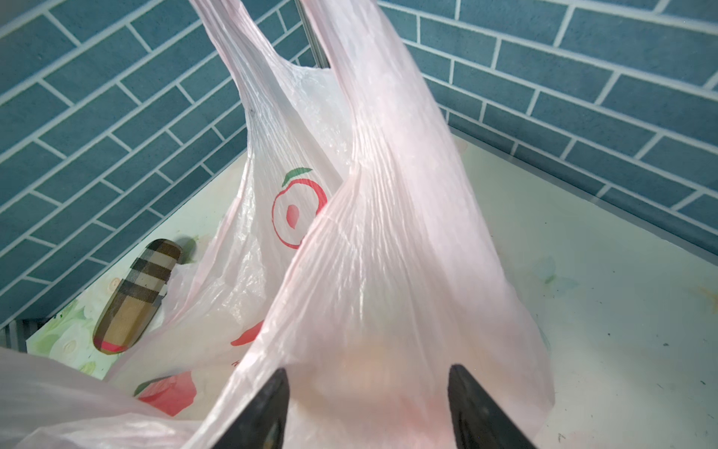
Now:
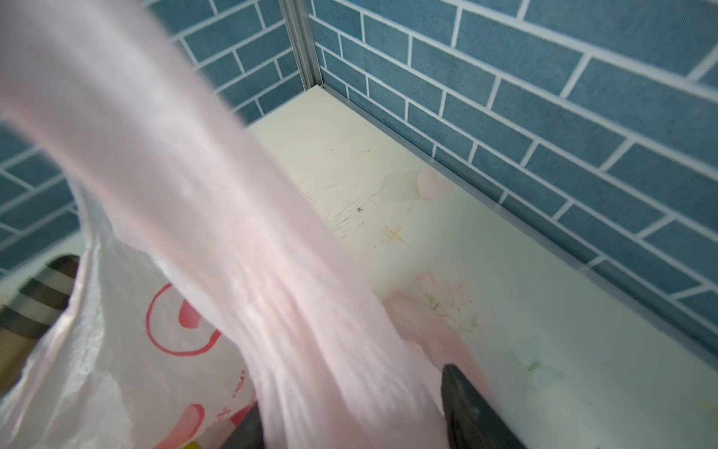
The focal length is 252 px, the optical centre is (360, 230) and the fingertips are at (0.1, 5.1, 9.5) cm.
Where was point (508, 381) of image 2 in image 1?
[528, 292]
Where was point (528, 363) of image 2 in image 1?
[545, 277]
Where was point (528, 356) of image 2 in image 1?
[544, 272]
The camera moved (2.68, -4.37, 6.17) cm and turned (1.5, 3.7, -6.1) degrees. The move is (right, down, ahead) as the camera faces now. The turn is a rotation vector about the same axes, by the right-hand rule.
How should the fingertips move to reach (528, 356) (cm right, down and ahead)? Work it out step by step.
Match in image 1: (544, 272)
Lens distortion: small, but non-square pixels can throw off triangulation
Depth ≈ 26.4 cm
Right of the camera ≈ 17.6 cm
Down from the camera ≈ 12.3 cm
Offset = (right, down, depth) − fingertips = (17.6, 12.3, 26.4) − (0.1, 5.1, 9.5) = (17.5, 7.2, 16.9) cm
Between the fingers? no
